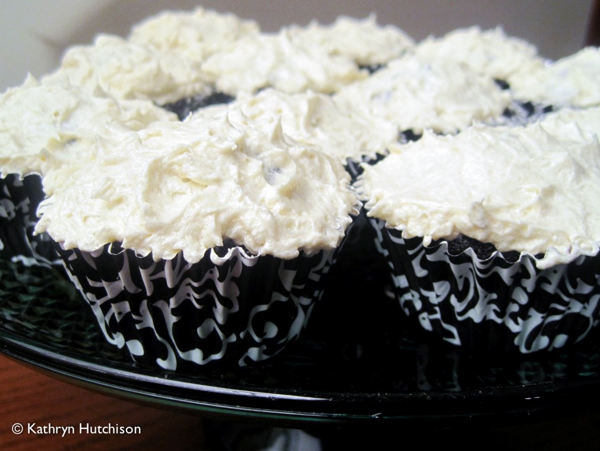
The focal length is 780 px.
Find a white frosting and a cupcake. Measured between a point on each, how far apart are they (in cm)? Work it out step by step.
White frosting: pixel (199, 192), depth ≈ 17.6 cm
Cupcake: pixel (199, 236), depth ≈ 17.2 cm
Difference in the image plane ≈ 1.0 cm
Depth difference = 17.6 - 17.2 = 0.4 cm
Distance = sqrt(difference in the image plane^2 + depth difference^2) = sqrt(1.0^2 + 0.4^2) = 1.1 cm
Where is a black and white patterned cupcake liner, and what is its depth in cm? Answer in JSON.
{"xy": [199, 303], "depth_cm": 18.1}
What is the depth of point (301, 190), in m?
0.190
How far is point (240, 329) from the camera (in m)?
0.188
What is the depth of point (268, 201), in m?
0.179
